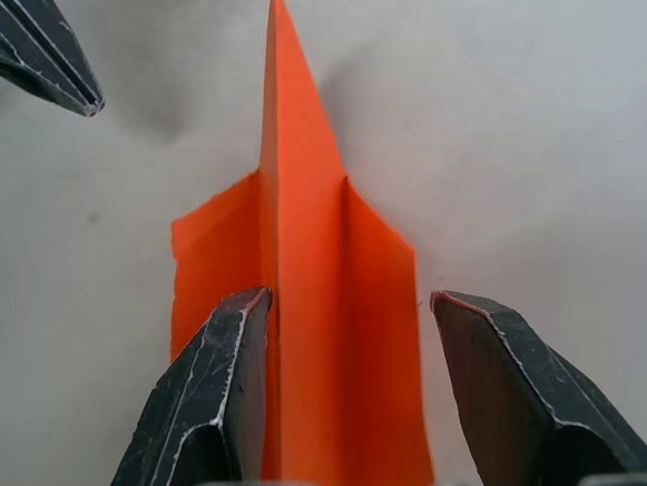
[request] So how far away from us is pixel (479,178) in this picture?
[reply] Roughly 13.5 cm.
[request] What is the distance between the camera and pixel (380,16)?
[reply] The camera is 15.0 cm from pixel (380,16).
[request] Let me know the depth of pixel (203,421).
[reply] It's roughly 5.8 cm from the lens.
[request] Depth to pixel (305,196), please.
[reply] Roughly 10.7 cm from the viewpoint.
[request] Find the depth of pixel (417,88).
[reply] I'd estimate 14.3 cm.
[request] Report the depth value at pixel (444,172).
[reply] I'd estimate 13.6 cm.
